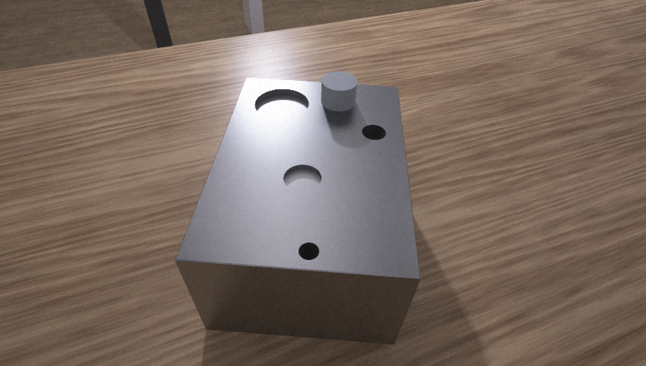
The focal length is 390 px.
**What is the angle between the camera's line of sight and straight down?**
About 44 degrees

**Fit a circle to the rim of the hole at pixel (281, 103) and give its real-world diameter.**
About 37 millimetres

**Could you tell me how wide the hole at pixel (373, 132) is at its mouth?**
About 15 millimetres

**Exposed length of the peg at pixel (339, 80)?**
About 16 millimetres

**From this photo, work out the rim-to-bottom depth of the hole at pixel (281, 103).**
About 4 millimetres

